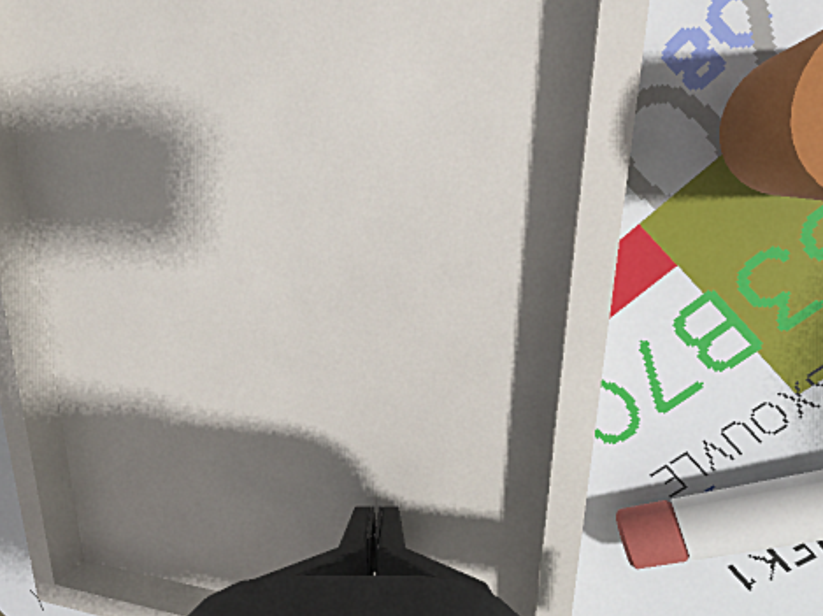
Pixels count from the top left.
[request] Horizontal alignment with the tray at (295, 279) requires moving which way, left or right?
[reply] left
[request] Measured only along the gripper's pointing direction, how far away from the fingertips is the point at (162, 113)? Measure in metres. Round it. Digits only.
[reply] 0.01
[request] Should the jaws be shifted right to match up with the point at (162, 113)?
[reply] no
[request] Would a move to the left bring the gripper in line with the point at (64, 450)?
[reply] yes
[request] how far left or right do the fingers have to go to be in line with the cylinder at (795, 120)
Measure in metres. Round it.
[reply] right: 0.06
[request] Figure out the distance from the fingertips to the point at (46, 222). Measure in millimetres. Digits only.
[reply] 121
